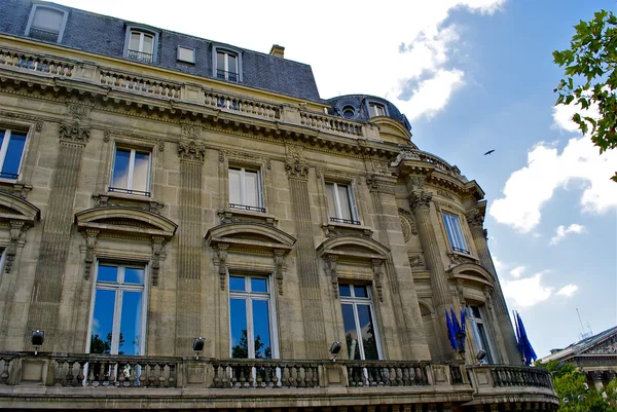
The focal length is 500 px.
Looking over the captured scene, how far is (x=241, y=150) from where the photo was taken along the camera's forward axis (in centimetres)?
1623

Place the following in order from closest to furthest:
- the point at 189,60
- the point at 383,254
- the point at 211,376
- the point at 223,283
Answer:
the point at 211,376 → the point at 223,283 → the point at 383,254 → the point at 189,60

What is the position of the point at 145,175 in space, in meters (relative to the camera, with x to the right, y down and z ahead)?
(-4.81, -0.91, 14.71)

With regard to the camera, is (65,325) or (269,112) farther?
(269,112)

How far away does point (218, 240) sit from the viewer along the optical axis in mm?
13781

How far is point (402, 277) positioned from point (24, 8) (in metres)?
16.8

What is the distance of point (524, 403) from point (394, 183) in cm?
832

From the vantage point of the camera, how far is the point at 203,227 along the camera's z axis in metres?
14.2

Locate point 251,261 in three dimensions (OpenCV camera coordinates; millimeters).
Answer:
(-1619, 1576, 14148)

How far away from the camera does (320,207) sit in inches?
642

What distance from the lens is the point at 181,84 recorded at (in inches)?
643

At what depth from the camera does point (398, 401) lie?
12.6 metres

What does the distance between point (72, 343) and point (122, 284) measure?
1944 millimetres

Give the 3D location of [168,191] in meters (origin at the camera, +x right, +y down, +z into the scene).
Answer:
(-4.06, -0.42, 14.42)

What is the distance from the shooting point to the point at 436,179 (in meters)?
21.6

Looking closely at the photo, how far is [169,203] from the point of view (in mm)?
14211

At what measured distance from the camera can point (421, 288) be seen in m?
18.9

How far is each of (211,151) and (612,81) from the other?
10937mm

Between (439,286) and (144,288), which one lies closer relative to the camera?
(144,288)

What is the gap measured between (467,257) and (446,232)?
50.6 inches

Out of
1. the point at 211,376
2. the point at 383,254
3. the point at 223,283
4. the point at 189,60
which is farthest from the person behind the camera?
the point at 189,60

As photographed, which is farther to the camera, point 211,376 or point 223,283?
point 223,283

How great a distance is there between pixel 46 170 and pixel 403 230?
517 inches
